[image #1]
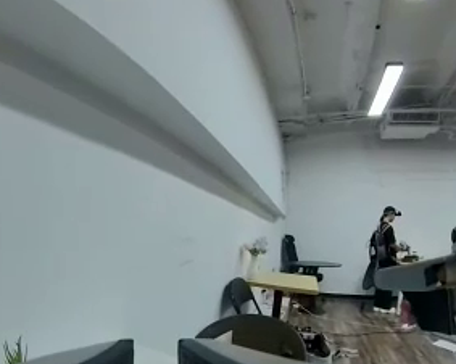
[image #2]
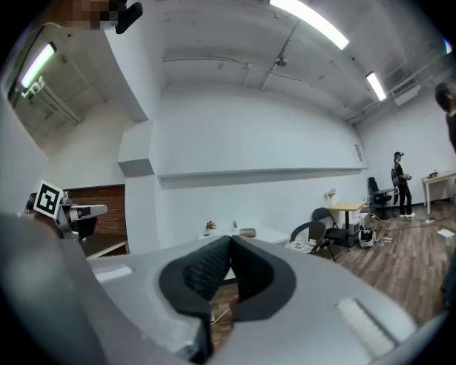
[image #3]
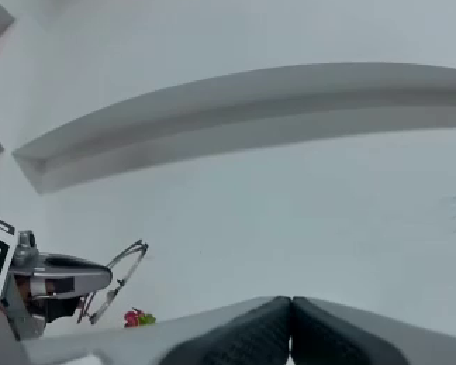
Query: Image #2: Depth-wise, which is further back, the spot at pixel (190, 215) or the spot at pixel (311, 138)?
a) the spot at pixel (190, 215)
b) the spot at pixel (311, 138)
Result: b) the spot at pixel (311, 138)
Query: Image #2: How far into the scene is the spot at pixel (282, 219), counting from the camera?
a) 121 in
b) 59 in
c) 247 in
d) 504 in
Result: b) 59 in
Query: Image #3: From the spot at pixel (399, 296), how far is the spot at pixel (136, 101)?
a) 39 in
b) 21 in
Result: a) 39 in
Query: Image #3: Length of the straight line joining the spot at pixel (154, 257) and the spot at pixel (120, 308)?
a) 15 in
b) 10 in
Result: b) 10 in
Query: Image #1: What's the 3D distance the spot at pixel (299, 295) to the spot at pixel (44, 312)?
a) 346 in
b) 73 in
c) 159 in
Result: c) 159 in
